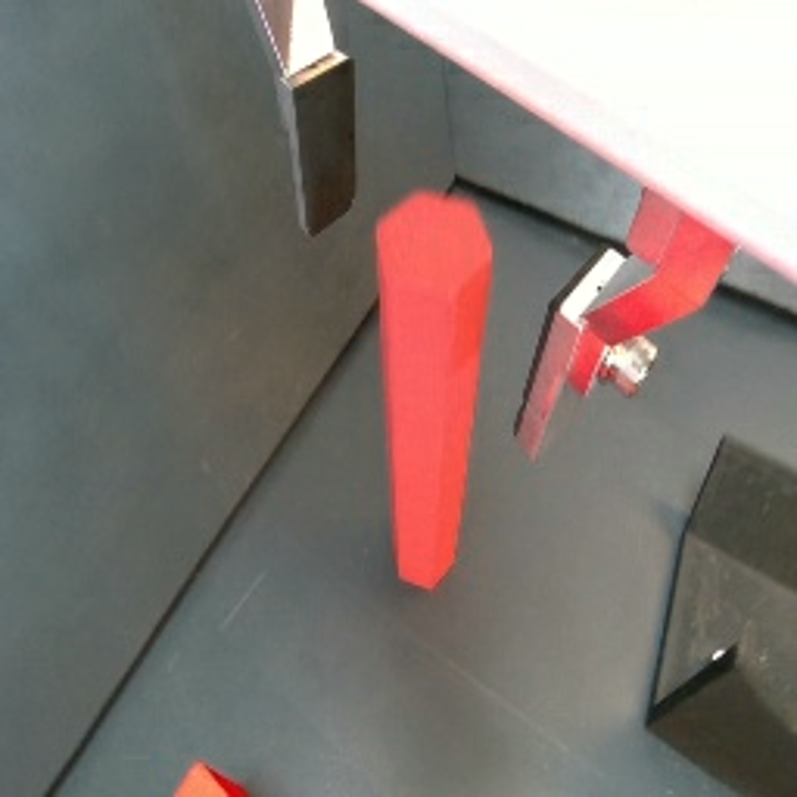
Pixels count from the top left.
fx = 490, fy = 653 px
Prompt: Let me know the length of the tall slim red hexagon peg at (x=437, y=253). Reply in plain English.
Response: I'd put the tall slim red hexagon peg at (x=437, y=253) at 15cm.

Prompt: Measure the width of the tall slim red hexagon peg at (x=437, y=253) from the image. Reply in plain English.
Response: The tall slim red hexagon peg at (x=437, y=253): about 3cm.

